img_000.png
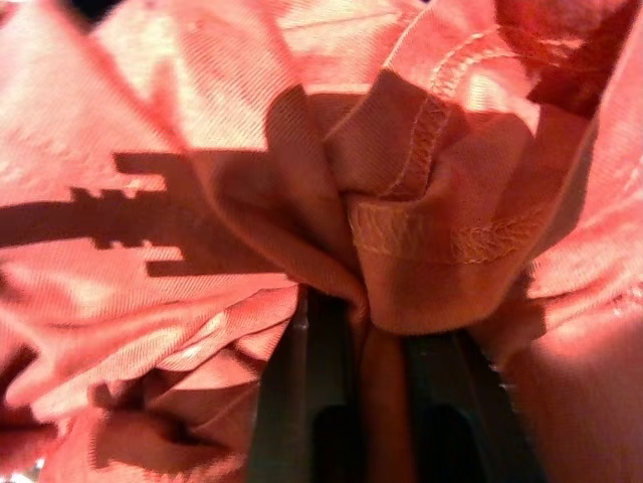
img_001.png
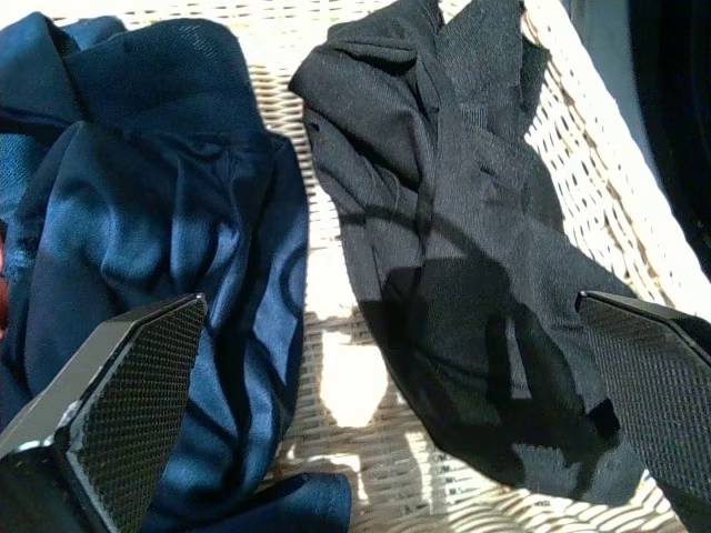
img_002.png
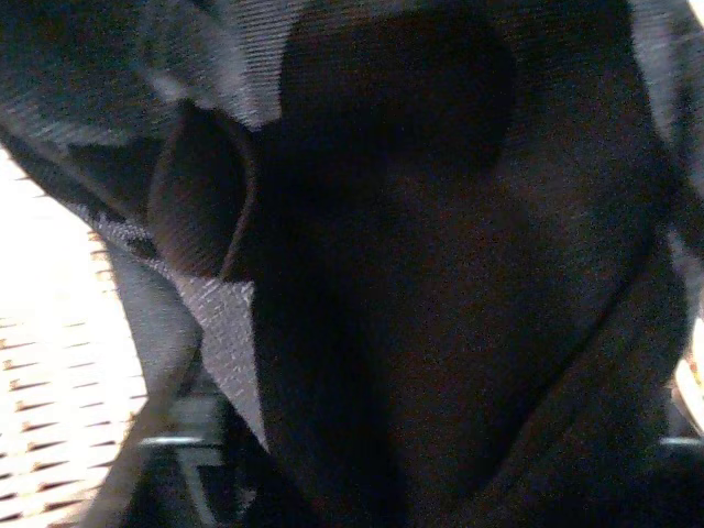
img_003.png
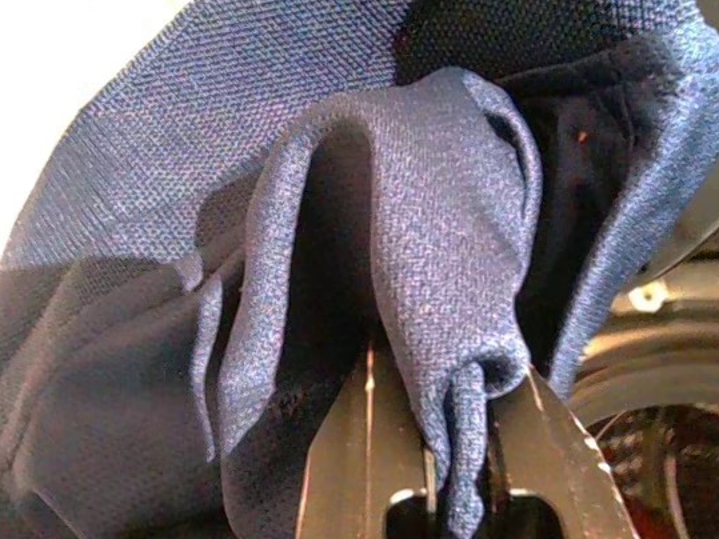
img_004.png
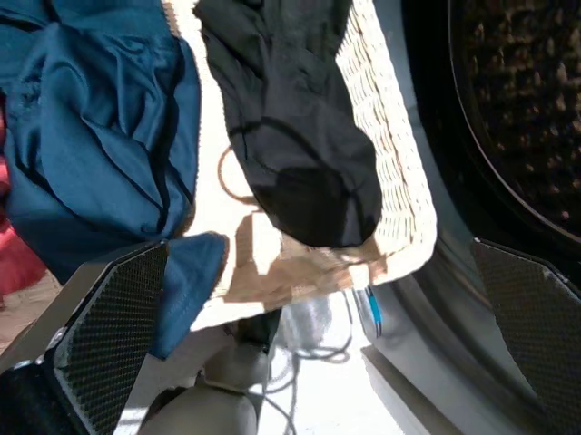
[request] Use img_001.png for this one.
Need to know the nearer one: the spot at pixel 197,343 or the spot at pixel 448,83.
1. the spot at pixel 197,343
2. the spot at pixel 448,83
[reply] 1.
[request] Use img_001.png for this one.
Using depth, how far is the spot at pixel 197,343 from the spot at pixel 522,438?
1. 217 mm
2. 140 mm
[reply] 2.
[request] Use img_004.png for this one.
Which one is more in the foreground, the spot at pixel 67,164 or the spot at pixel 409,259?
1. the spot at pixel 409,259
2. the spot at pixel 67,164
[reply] 2.
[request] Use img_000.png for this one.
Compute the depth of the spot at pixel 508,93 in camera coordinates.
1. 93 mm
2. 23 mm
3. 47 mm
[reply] 1.
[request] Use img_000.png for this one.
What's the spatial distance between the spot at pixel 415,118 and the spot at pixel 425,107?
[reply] 4 mm
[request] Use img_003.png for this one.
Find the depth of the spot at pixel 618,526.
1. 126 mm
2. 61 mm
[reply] 2.
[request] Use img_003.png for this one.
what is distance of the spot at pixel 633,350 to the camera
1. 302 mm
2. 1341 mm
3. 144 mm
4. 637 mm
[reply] 1.
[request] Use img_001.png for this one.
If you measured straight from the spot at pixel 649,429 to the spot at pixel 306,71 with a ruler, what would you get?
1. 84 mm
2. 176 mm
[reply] 2.
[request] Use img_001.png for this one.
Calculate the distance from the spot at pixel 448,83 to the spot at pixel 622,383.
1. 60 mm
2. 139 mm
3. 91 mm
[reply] 2.
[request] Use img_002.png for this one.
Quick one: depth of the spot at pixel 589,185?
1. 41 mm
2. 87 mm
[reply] 2.
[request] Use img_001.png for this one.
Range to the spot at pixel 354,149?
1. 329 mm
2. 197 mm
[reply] 2.
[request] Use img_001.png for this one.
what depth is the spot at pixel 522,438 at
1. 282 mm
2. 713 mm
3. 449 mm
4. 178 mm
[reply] 4.
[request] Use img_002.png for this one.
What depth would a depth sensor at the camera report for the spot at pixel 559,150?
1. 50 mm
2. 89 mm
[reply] 2.
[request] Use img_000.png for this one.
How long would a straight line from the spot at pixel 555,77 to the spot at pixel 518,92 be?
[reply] 9 mm
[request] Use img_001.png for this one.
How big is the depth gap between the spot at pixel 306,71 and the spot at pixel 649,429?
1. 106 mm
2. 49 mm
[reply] 1.
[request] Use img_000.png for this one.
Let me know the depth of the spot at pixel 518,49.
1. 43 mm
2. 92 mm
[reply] 2.
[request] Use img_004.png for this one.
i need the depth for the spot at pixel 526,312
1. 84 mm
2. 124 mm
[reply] 1.
